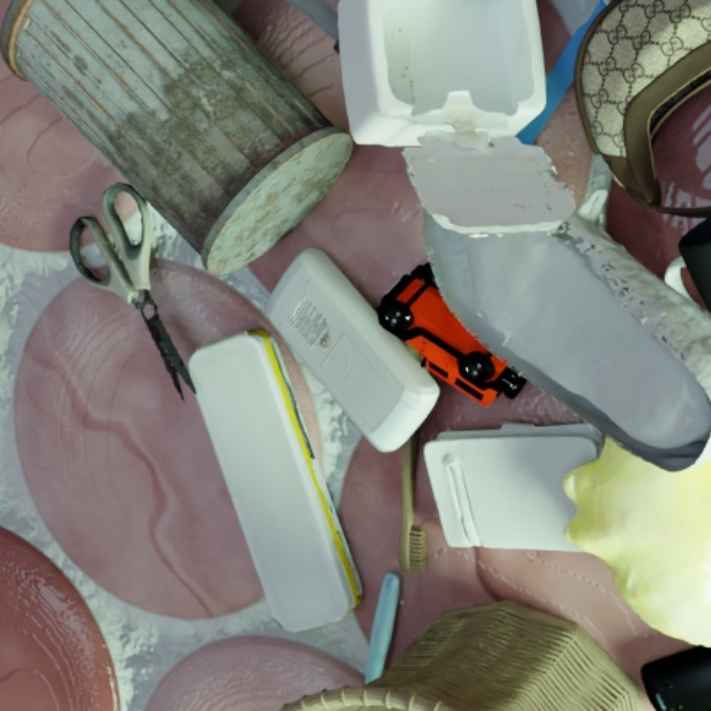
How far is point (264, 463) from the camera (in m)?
0.90
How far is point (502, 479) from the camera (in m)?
0.82
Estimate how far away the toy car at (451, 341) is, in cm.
81.8
